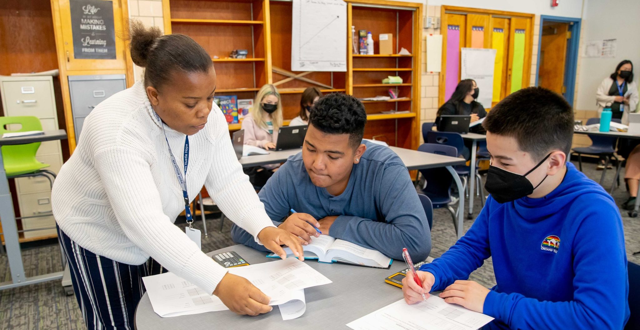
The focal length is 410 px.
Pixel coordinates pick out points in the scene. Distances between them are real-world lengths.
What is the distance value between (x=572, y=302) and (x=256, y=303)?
2.18 ft

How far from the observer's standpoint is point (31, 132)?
2.47 metres

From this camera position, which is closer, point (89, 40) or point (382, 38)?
point (89, 40)

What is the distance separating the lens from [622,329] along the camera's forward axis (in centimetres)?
87

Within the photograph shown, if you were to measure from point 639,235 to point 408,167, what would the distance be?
2.37m

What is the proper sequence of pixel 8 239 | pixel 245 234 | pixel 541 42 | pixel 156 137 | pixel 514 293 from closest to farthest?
1. pixel 514 293
2. pixel 156 137
3. pixel 245 234
4. pixel 8 239
5. pixel 541 42

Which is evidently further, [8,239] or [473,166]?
[473,166]

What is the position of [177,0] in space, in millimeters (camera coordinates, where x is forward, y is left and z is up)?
(4293, 1485, 1709)

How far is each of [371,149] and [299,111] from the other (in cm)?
388

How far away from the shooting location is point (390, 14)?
18.5 feet

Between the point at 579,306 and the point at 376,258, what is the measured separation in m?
0.52

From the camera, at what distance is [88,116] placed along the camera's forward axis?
1.01 metres

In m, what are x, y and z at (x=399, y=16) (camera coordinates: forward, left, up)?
(5.70, -1.09, 2.05)

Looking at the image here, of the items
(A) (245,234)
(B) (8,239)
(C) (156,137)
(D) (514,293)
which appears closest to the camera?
(D) (514,293)

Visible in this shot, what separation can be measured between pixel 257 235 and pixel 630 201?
4493mm

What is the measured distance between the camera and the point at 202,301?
39.3 inches

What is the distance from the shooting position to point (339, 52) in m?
5.00

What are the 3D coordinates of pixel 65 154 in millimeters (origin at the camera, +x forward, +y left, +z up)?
(3984, 2462, 98)

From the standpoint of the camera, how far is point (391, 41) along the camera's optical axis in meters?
5.48

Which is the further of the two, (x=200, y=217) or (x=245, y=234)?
(x=200, y=217)

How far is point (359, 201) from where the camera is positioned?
55.8 inches

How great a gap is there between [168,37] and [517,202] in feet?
3.25

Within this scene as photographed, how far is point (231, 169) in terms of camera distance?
4.31 ft
